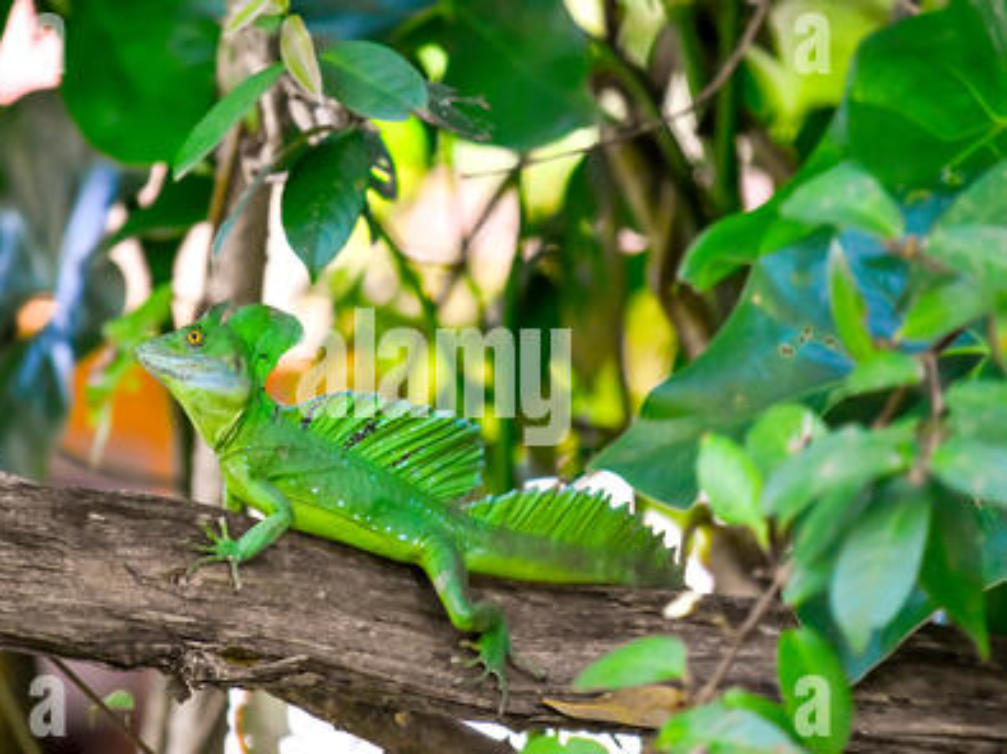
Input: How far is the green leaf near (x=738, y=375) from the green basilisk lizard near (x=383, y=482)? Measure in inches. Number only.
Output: 7.0
